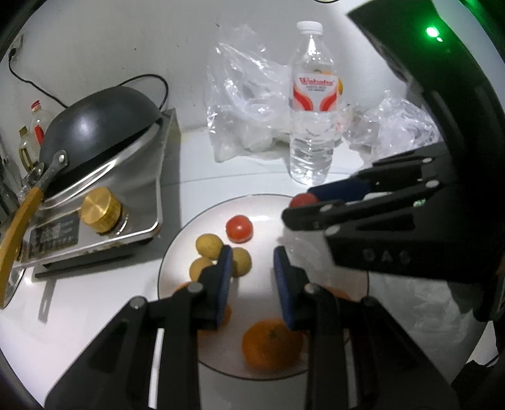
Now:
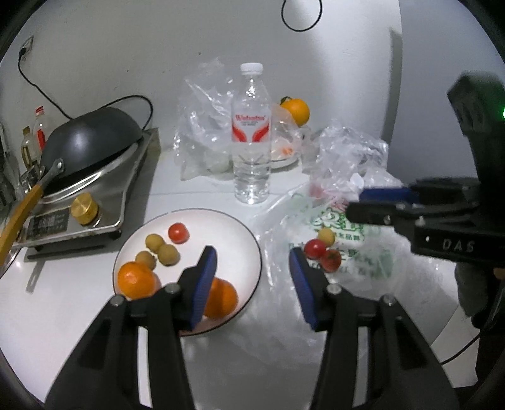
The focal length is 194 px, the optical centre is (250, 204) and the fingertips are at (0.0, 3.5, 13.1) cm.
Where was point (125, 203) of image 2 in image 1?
[161, 195]
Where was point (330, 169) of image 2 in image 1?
[390, 145]
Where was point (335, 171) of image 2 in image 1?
[395, 147]
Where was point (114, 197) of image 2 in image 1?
[141, 188]
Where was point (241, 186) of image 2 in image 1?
[297, 164]
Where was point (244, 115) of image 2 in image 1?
[310, 78]
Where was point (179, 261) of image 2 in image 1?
[251, 269]
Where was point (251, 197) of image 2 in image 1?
[309, 177]
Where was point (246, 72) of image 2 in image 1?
[305, 31]
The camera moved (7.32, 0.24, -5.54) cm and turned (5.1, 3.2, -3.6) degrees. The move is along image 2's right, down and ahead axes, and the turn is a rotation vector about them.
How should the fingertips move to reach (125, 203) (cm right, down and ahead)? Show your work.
Match in image 1: (161, 195)
Lens distortion: too large to triangulate
Estimated depth ≈ 22.9 cm
Right of the camera ≈ -17.4 cm
Down from the camera ≈ -0.1 cm
From the fingertips = (right, down, depth) - fingertips = (-17.4, -0.1, 22.9) - (0.0, 3.5, 13.1) = (-17.4, -3.6, 9.8) cm
Is that point where the fingertips would close? no
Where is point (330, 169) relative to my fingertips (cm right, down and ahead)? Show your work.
Match in image 1: (390, 145)
Lens distortion: too large to triangulate
Estimated depth ≈ 30.4 cm
Right of the camera ≈ 13.4 cm
Down from the camera ≈ -5.8 cm
From the fingertips = (right, down, depth) - fingertips = (13.4, -5.8, 30.4) - (0.0, 3.5, 13.1) = (13.4, -9.3, 17.3) cm
Is that point where the fingertips would close? no
